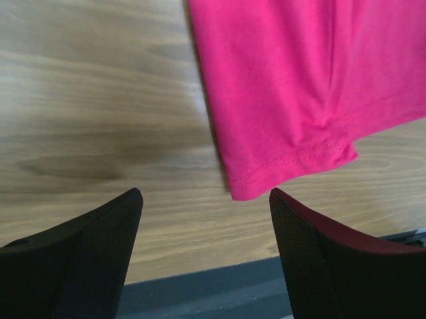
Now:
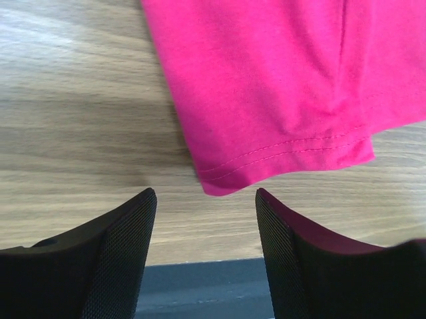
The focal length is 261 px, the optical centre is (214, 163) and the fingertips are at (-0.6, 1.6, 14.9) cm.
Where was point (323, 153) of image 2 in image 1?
[324, 158]
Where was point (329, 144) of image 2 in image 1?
[328, 150]
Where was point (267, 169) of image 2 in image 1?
[282, 175]
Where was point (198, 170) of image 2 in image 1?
[230, 180]
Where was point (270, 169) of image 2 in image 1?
[284, 175]
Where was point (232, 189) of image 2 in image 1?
[255, 194]
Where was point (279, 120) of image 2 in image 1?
[290, 136]
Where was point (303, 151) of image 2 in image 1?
[308, 158]
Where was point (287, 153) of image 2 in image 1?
[296, 161]
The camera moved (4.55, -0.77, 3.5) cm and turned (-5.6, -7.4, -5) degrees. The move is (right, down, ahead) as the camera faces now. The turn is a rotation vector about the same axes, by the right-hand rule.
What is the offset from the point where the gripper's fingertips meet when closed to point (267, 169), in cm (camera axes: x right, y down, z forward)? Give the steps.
Same point in image 1: (282, 175)
Lens distortion: small
With the camera's turn undone = (282, 175) rotated by (5.6, 7.4, 5) degrees = (319, 157)
Disparity in x = 319 - 267 = 52 px
Pixels from centre = 319 - 214 = 105 px
Depth = (focal length * move right - pixels from centre * move ahead) / disparity = (261 * 4.55 - 105 * 3.5) / 52 = (1187.55 - 367.5) / 52 = 820.05 / 52 = 15.8 cm
Right of the camera = (x - centre x) * depth / focal length = (267 - 214) * 15.8 / 261 = 3.2 cm
Down from the camera = (y - centre y) * depth / focal length = (169 - 163) * 15.8 / 261 = 0.4 cm
From the fingertips = (right, down, depth) - fingertips = (3.2, 0.4, 15.8) - (-0.6, 1.6, 14.9) = (3.8, -1.2, 0.9) cm
Would closing now pinch that exact spot? maybe
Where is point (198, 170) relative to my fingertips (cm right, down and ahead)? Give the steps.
Same point in image 1: (230, 180)
Lens distortion: small
With the camera's turn undone = (230, 180) rotated by (5.6, 7.4, 5) degrees = (264, 157)
Disparity in x = 264 - 198 = 66 px
Pixels from centre = 264 - 214 = 50 px
Depth = (focal length * move right - pixels from centre * move ahead) / disparity = (261 * 4.55 - 50 * 3.5) / 66 = (1187.55 - 175) / 66 = 1012.55 / 66 = 15.3 cm
Right of the camera = (x - centre x) * depth / focal length = (198 - 214) * 15.3 / 261 = -0.9 cm
Down from the camera = (y - centre y) * depth / focal length = (170 - 163) * 15.3 / 261 = 0.4 cm
From the fingertips = (right, down, depth) - fingertips = (-0.9, 0.4, 15.3) - (-0.6, 1.6, 14.9) = (-0.3, -1.2, 0.4) cm
Would closing now pinch that exact spot? maybe
